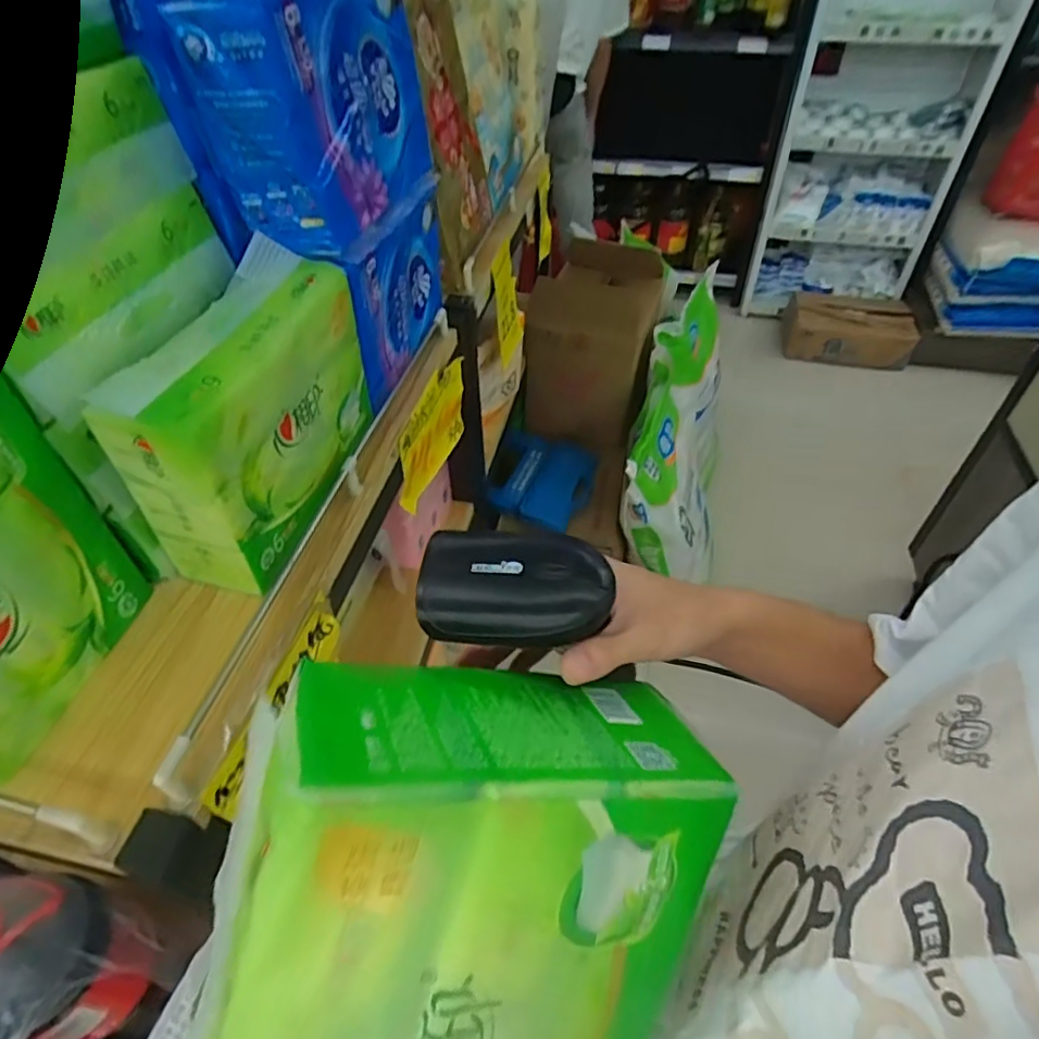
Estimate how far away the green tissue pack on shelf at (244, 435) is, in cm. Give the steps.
Edges: (129, 491), (347, 279)
True size ~ 29.8 cm
Apparent size = sqrt((347 - 129)**2 + (491 - 279)**2) = 304 px
Focal length ~ 630 px
Distance = focal length * true size / apparent size = 630 * 29.8 / 304 = 61.8 cm
